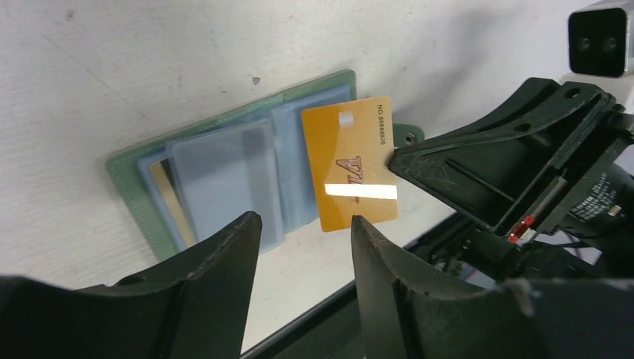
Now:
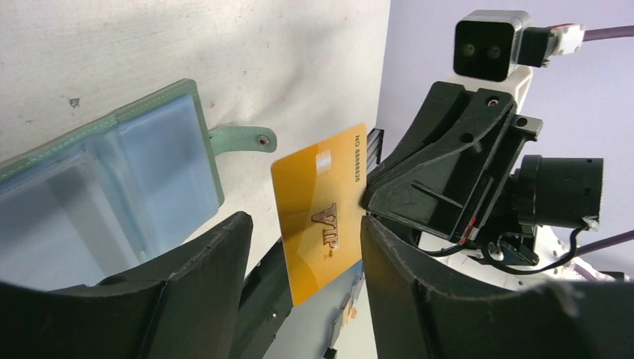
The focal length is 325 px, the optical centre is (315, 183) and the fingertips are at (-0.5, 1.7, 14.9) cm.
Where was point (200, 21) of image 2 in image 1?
[370, 16]
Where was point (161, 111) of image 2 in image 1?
[321, 95]
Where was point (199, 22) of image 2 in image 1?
[369, 17]
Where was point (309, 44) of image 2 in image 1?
[480, 44]
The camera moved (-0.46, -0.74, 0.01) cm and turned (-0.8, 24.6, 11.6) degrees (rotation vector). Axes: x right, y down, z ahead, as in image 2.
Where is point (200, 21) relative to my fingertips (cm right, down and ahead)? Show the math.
Same point in image 1: (370, 16)
Lens distortion: small
Corrected for the turn = (370, 16) rotated by (0.8, -24.6, -11.6) degrees = (191, 9)
Shift in y = 9 − 21 = -12 px
Pixels from centre = 9 − 183 = -174 px
Depth = (focal length × move down − pixels from centre × move ahead) / shift = (325 × (-0.74) − (-174) × 0.01) / (-12) = (-240.5 − (-1.74)) / (-12) = -238.76 / (-12) = 19.9 cm
Right of the camera ≈ -7.1 cm
Down from the camera ≈ -10.1 cm
From the fingertips = (right, down, depth) − fingertips = (-7.1, -10.1, 19.9) − (-0.5, 1.7, 14.9) = (-6.6, -11.8, 5.0) cm
Would the fingertips close on that exact spot? no
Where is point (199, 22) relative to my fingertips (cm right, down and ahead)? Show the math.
Same point in image 1: (369, 17)
Lens distortion: small
Corrected for the turn = (369, 17) rotated by (0.8, -24.6, -11.6) degrees = (190, 10)
Shift in y = 10 − 22 = -12 px
Pixels from centre = 10 − 183 = -173 px
Depth = (focal length × move down − pixels from centre × move ahead) / shift = (325 × (-0.74) − (-173) × 0.01) / (-12) = (-240.5 − (-1.73)) / (-12) = -238.77 / (-12) = 19.9 cm
Right of the camera = (x − centre x) × depth / focal length = (199 − 315) × 19.9 / 325 = -7.1 cm
Down from the camera = (y − centre y) × depth / focal length = (22 − 183) × 19.9 / 325 = -9.9 cm
From the fingertips = (right, down, depth) − fingertips = (-7.1, -9.9, 19.9) − (-0.5, 1.7, 14.9) = (-6.6, -11.6, 5.0) cm
Would the fingertips close on that exact spot? no
